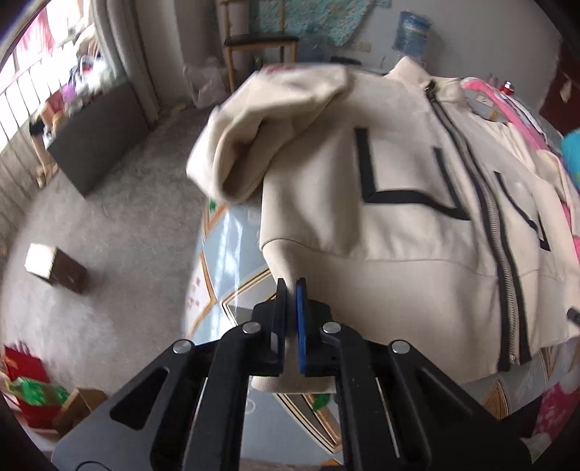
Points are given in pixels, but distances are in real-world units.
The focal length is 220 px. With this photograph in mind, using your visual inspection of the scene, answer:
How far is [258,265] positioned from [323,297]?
5.2cm

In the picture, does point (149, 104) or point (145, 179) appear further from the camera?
point (149, 104)

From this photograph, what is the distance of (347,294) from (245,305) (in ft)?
0.211

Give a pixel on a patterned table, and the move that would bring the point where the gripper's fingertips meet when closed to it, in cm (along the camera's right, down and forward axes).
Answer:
(225, 254), offset (-5.1, -1.7, 3.6)

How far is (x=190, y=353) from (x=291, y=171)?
0.150 metres

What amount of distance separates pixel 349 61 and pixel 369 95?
4.826 feet

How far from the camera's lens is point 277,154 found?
193 mm

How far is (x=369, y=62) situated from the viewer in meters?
1.406

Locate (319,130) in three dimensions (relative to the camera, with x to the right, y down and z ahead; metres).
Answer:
(0.029, -0.105, 0.214)

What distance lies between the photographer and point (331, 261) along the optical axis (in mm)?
137

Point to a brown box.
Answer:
(54, 268)

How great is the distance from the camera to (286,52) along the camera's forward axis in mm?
1326

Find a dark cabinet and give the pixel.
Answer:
(98, 145)

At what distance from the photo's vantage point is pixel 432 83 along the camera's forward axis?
311 millimetres

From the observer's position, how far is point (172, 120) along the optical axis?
1118 millimetres

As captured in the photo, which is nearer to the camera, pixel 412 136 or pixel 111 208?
pixel 412 136

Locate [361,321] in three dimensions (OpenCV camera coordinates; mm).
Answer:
(39, 51, 114)

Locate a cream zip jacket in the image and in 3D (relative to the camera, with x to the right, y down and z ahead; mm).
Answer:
(399, 225), at (79, -4, 151)

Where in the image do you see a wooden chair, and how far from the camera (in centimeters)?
(261,47), 88.7 centimeters

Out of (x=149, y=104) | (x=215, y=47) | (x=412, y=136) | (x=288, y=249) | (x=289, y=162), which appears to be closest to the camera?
(x=288, y=249)

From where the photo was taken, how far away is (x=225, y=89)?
1.175 m

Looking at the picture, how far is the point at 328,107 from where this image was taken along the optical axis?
10.08 inches
